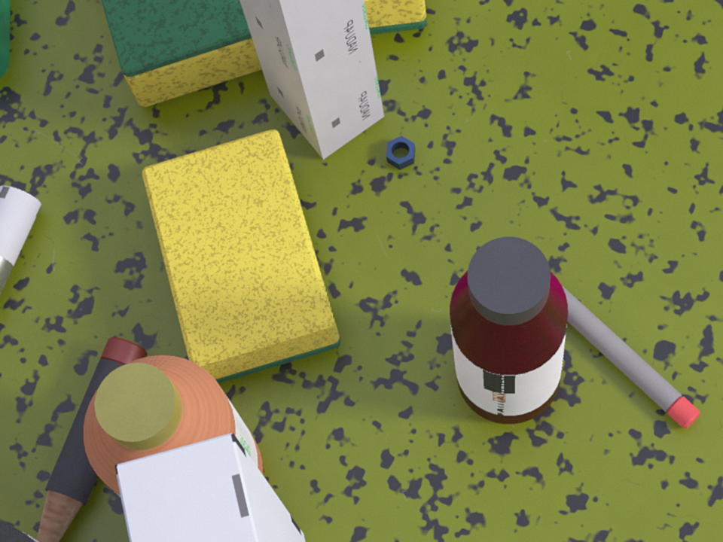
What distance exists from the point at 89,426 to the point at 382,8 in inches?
9.89

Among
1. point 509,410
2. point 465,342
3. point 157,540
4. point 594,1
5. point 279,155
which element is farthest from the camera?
point 594,1

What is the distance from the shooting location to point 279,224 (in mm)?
654

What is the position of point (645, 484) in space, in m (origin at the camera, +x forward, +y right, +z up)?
(0.631, 0.121, -0.091)

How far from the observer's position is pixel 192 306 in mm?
644

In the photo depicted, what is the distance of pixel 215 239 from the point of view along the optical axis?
655 mm

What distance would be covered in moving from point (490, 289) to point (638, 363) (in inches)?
5.21

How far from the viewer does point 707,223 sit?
67.0 cm

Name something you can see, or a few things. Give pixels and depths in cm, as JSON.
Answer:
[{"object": "bottle", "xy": [508, 331], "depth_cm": 54.9}, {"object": "pen", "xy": [630, 363], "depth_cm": 64.0}]

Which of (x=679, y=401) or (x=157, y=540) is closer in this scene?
(x=157, y=540)

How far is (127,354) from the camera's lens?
2.148 ft

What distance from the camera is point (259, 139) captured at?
670mm

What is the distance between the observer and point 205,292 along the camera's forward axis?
2.120ft

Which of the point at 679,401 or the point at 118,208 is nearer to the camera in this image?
the point at 679,401

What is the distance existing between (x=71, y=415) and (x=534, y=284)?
0.793 feet

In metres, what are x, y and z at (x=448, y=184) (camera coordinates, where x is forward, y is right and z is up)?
(0.689, 0.041, 0.040)

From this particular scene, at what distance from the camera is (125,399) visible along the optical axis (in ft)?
1.777

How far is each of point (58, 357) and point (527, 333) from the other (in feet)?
0.778
